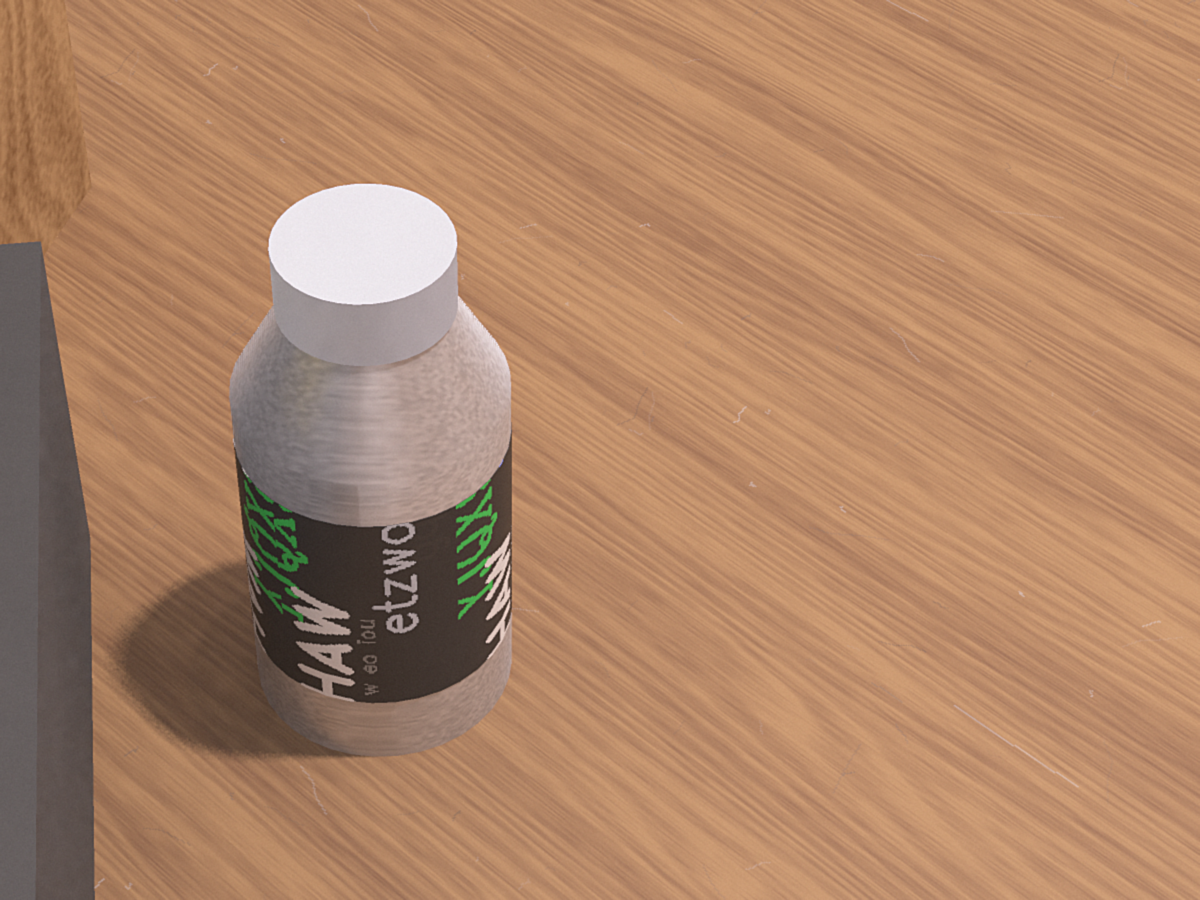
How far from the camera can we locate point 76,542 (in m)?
0.469

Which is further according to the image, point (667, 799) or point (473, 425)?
point (667, 799)

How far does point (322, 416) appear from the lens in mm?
415

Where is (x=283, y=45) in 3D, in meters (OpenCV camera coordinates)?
(-0.076, -0.097, 0.621)

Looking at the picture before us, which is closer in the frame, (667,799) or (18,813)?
(18,813)

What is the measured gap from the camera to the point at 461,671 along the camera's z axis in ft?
1.503

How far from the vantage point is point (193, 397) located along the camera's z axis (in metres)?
0.532

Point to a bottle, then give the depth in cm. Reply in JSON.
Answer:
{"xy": [375, 479], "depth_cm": 41.7}

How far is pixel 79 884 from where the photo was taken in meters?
0.416

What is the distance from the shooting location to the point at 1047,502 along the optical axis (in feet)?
1.694

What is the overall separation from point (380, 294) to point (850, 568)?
0.137m

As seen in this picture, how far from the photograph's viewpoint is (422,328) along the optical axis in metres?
0.410

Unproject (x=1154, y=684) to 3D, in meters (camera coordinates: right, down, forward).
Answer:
(0.104, 0.044, 0.483)

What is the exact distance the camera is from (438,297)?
0.410 metres

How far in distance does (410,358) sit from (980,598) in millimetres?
140

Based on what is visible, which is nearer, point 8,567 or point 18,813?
point 18,813

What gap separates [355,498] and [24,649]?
6.3 cm

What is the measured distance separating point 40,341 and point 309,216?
0.173ft
